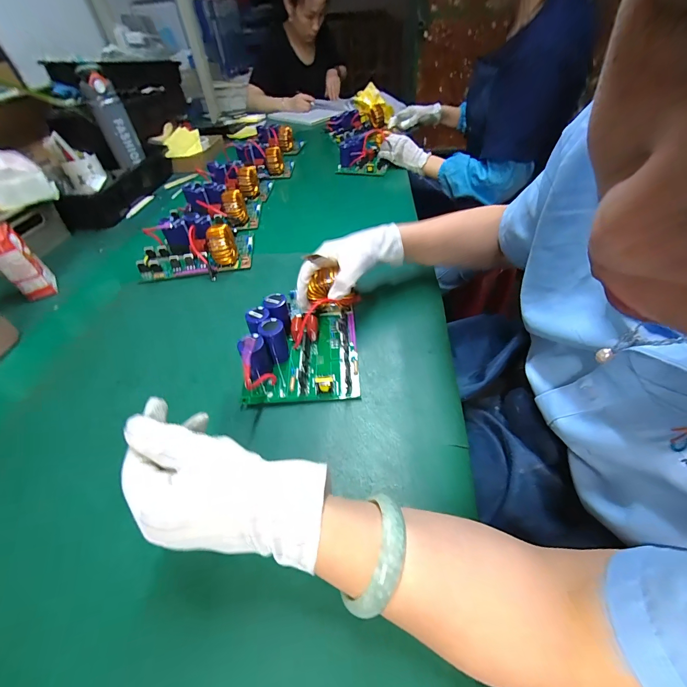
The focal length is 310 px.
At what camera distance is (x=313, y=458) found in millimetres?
313

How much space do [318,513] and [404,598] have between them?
0.227 feet

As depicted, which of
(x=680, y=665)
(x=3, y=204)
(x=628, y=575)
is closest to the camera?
(x=680, y=665)

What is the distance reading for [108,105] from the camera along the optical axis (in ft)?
2.458

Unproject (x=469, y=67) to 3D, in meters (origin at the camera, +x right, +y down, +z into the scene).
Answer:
(0.582, -1.279, 1.450)

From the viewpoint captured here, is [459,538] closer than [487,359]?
Yes

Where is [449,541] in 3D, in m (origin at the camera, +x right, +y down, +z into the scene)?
(0.069, 0.129, 0.205)

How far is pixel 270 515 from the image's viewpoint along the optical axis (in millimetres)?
184

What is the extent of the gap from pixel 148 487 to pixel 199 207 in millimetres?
618

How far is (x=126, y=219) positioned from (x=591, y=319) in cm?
88.8

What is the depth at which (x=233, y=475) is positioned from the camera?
0.639 feet

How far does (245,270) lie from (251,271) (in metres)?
0.011

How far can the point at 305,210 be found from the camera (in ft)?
3.227

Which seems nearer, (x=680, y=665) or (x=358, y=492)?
(x=680, y=665)

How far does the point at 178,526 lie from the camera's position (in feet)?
0.579

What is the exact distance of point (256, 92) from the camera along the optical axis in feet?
4.550

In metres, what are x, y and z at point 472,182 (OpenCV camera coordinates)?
(0.310, -0.385, 0.751)

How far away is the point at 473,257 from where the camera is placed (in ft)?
1.495

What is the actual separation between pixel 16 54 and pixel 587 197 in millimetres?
1465

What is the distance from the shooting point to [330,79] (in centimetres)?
153.3

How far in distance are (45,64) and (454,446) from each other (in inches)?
56.88

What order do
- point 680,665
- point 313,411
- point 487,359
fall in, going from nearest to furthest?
point 680,665 → point 313,411 → point 487,359

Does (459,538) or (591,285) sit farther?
(591,285)
